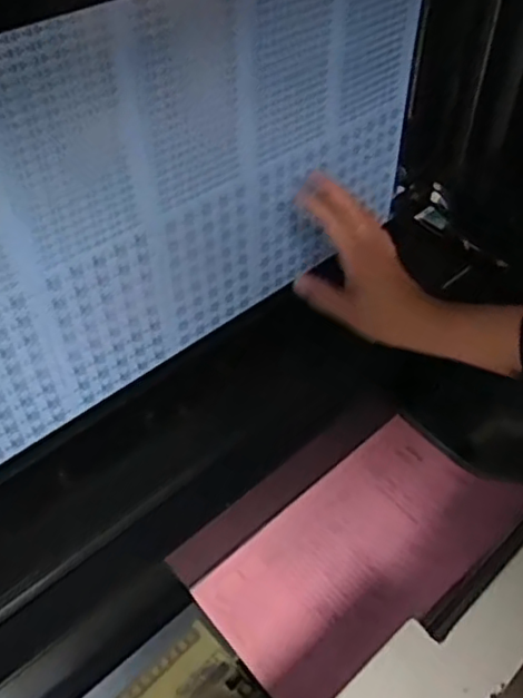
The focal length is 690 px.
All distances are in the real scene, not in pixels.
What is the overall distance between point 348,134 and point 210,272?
0.614 feet

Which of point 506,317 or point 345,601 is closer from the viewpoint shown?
point 506,317

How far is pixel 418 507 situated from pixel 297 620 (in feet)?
0.562

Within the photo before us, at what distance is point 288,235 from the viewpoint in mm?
666

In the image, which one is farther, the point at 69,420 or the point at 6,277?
the point at 69,420

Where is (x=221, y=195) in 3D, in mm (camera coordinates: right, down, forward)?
(-33, -129, 570)

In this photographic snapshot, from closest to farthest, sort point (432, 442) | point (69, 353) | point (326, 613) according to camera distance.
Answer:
point (69, 353) < point (326, 613) < point (432, 442)

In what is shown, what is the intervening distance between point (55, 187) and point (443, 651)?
16.78 inches

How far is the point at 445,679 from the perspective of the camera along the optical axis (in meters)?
0.510

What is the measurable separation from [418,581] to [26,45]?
57.2 centimetres

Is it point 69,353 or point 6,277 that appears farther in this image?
point 69,353

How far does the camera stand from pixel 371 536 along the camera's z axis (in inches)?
28.54

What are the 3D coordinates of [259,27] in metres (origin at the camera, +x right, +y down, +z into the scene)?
(-0.002, -0.237, 0.486)

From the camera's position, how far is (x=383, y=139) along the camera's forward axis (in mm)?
675

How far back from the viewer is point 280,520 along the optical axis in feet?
2.411

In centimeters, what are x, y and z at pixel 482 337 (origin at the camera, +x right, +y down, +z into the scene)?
(16.5, -0.9, 51.0)

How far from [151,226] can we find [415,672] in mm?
378

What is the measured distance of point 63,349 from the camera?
0.555 metres

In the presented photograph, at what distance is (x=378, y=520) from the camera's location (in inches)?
28.98

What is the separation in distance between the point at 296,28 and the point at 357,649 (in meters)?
0.538

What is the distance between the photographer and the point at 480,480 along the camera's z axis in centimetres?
74.7

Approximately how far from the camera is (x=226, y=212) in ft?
1.918

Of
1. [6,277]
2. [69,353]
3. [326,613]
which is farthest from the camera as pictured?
[326,613]
